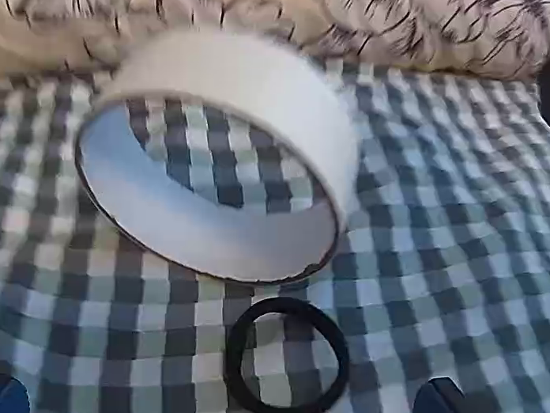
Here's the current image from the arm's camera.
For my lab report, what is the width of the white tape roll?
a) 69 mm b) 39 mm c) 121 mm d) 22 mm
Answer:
a
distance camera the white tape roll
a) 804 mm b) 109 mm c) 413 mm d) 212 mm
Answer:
b
